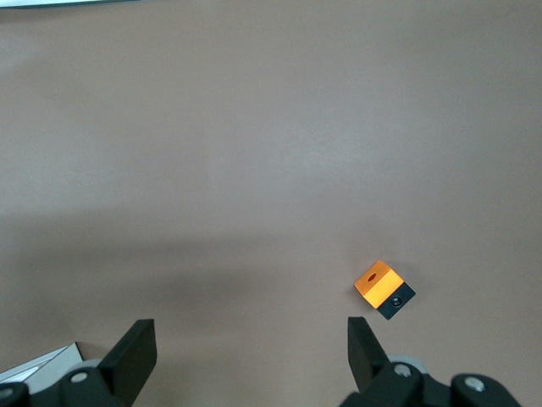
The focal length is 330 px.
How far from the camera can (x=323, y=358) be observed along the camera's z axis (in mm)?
671

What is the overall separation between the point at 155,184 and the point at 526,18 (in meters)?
0.78

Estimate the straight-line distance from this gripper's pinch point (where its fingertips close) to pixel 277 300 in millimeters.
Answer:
517

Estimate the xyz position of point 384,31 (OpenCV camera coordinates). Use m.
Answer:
(0.214, -0.331, 0.622)

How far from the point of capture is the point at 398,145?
63.7 centimetres

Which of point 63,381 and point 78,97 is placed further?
point 78,97

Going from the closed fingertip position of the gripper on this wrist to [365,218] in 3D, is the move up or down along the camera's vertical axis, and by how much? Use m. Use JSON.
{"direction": "up", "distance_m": 0.033}

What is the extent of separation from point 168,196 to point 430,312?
22.77 inches

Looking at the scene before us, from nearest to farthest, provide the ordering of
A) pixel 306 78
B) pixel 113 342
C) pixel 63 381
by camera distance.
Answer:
pixel 63 381, pixel 306 78, pixel 113 342

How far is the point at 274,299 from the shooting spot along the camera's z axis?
2.175ft

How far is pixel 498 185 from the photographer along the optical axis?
25.15 inches

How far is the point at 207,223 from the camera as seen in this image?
655mm

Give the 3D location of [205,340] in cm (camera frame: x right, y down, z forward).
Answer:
(-13.9, 27.9, 67.1)

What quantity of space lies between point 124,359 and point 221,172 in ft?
1.78

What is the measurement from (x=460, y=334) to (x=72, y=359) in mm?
780

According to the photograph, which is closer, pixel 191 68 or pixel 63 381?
pixel 63 381

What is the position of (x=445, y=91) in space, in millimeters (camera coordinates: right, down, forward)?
(332, -219, 628)

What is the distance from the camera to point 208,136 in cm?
64.3

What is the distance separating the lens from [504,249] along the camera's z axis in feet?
2.12

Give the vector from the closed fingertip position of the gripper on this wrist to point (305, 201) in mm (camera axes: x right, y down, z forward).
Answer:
(74, -67, 484)

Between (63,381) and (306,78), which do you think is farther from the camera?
(306,78)

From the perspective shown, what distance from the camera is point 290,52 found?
2.059 feet

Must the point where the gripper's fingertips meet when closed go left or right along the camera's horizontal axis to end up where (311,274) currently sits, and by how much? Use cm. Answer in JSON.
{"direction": "right", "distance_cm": 8.7}

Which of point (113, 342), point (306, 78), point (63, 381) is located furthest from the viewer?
point (113, 342)

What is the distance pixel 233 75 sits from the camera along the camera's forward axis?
2.076ft

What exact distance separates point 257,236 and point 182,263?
0.16 m

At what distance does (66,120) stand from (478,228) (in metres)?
0.84
